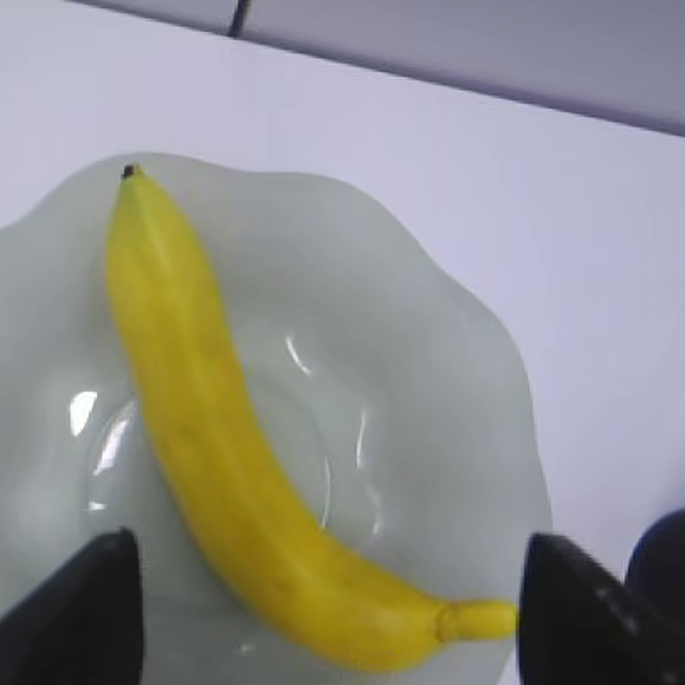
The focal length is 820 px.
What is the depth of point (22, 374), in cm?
28.2
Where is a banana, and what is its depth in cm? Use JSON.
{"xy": [317, 590], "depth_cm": 25.9}
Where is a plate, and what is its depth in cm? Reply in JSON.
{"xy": [7, 453], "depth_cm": 28.2}
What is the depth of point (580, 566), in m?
0.106
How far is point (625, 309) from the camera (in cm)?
36.4
